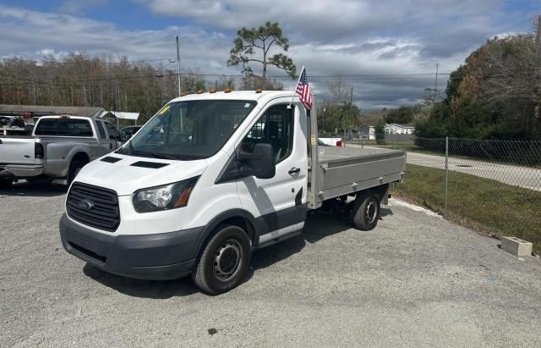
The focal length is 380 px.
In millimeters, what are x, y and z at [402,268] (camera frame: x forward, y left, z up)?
(5027, -1738, -1244)

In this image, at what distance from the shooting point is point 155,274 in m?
3.57

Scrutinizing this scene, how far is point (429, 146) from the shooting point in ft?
102

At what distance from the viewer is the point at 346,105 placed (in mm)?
62156

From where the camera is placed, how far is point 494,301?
419cm

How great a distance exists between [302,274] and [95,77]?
2660 inches

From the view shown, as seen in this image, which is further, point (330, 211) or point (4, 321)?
point (330, 211)

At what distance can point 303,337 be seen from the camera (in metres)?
3.35

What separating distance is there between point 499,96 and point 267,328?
82.7ft

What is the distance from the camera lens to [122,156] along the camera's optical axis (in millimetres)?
4391

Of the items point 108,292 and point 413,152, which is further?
point 413,152

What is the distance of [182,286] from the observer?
429 centimetres

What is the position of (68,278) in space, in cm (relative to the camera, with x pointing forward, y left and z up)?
(443, 235, -120)

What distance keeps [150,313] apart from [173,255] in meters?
0.66

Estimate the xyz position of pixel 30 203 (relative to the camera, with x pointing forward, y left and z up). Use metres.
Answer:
(8.30, 5.22, -0.64)

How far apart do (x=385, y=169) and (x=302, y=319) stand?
4.05 m

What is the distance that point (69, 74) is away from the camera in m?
62.7

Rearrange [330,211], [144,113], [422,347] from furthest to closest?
1. [144,113]
2. [330,211]
3. [422,347]

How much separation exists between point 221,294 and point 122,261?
1.13 m

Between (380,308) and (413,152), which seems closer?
(380,308)

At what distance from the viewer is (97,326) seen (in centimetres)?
345

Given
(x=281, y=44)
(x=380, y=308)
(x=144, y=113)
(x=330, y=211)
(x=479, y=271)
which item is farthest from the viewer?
(x=144, y=113)

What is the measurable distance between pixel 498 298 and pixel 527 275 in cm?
111
